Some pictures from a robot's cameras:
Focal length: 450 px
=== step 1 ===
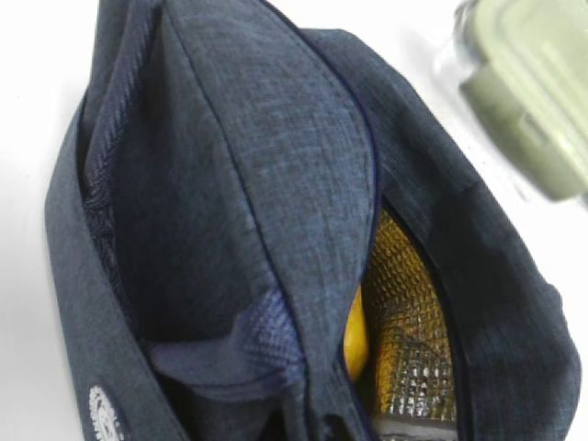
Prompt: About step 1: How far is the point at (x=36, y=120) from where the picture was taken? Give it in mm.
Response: 326 mm.

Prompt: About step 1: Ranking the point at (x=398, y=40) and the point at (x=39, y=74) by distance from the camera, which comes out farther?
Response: The point at (x=398, y=40).

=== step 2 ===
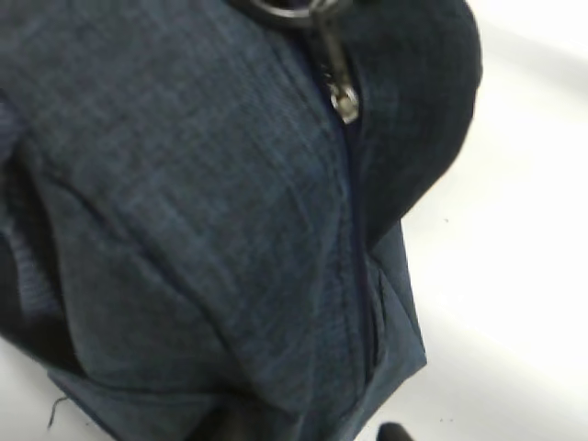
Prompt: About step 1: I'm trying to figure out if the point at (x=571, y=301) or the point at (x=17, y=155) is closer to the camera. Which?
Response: The point at (x=17, y=155).

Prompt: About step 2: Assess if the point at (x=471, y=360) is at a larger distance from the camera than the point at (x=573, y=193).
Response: Nope.

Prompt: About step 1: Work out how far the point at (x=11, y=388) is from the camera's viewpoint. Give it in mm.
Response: 268 mm.

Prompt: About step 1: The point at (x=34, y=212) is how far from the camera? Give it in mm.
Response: 304 mm.

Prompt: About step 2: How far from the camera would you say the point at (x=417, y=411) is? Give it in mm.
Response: 251 mm.

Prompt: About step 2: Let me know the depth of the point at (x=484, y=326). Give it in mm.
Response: 280 mm.

